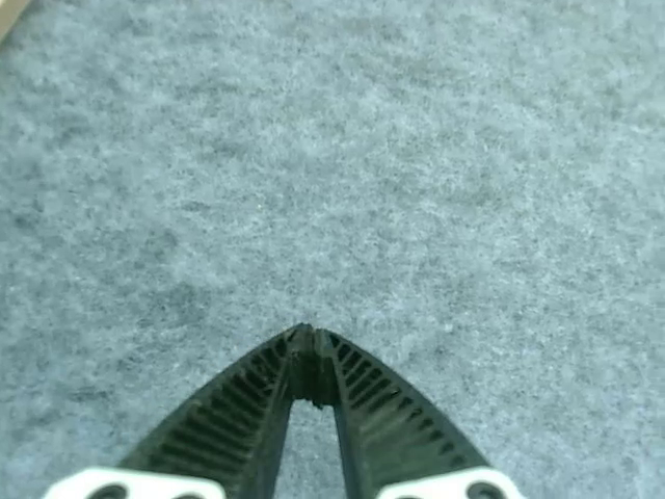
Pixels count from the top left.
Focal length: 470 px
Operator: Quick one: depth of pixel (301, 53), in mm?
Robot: 160 millimeters
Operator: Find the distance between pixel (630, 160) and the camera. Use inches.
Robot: 7.0 inches
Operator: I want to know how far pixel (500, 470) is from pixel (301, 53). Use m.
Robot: 0.149 meters
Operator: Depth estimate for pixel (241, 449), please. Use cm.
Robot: 8.3 centimeters
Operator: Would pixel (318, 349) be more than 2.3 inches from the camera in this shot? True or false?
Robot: true
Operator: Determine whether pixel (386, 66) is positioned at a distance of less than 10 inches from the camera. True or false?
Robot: true
